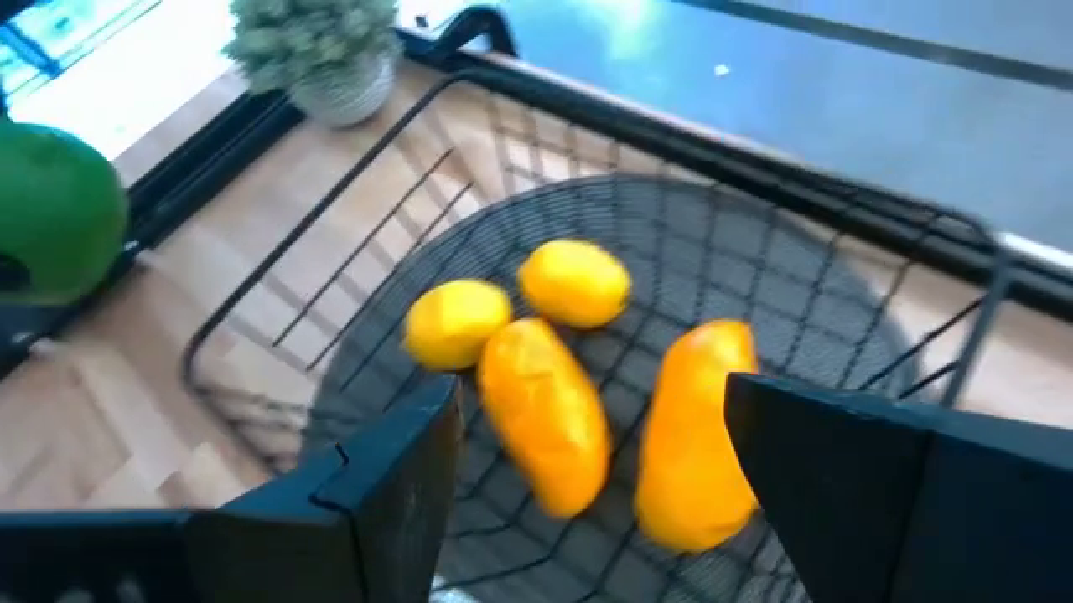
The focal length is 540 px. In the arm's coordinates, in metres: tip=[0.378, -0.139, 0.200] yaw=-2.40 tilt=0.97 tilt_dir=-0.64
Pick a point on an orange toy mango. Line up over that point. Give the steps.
Orange toy mango: at (694, 503)
Where the gripper would land: (667, 537)
Error right in the image ~ 0.014 m
Error up in the image ~ 0.013 m
Image right, in the arm's axes = (cos(yaw), sin(yaw)) = (cos(-2.40), sin(-2.40)) = (-0.737, -0.675)
Image up, in the arm's axes = (-sin(yaw), cos(yaw)) = (0.675, -0.737)
Move = error right * image right + error up * image up = 0.014 * (-0.737, -0.675) + 0.013 * (0.675, -0.737) = (-0.002, -0.019) m
Goal = tip + move = (0.378, -0.139) + (-0.002, -0.019) = (0.376, -0.158) m
Distance to move = sqrt((-0.002)**2 + (-0.019)**2) = 0.019 m
Lined up before moving (within 0.02 m)? 0.019 < 0.02, so yes
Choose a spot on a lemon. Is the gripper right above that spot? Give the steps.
Lemon: at (460, 312)
Where the gripper would land: (667, 537)
Error right in the image ~ -0.107 m
Error up in the image ~ 0.130 m
Image right, in the arm's axes = (cos(yaw), sin(yaw)) = (cos(-2.40), sin(-2.40)) = (-0.737, -0.675)
Image up, in the arm's axes = (-sin(yaw), cos(yaw)) = (0.675, -0.737)
Move = error right * image right + error up * image up = -0.107 * (-0.737, -0.675) + 0.130 * (0.675, -0.737) = (0.167, -0.024) m
Goal = tip + move = (0.378, -0.139) + (0.167, -0.024) = (0.545, -0.163) m
Distance to move = sqrt(0.167**2 + (-0.024)**2) = 0.169 m
Lined up (within 0.02 m)? 0.169 >= 0.02, so no
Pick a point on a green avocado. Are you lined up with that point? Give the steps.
Green avocado: at (61, 190)
Where the gripper would land: (667, 537)
Error right in the image ~ -0.168 m
Error up in the image ~ 0.082 m
Image right, in the arm's axes = (cos(yaw), sin(yaw)) = (cos(-2.40), sin(-2.40)) = (-0.737, -0.675)
Image up, in the arm's axes = (-sin(yaw), cos(yaw)) = (0.675, -0.737)
Move = error right * image right + error up * image up = -0.168 * (-0.737, -0.675) + 0.082 * (0.675, -0.737) = (0.179, 0.053) m
Goal = tip + move = (0.378, -0.139) + (0.179, 0.053) = (0.557, -0.086) m
Distance to move = sqrt(0.179**2 + 0.053**2) = 0.187 m
Lined up (within 0.02 m)? 0.187 >= 0.02, so no
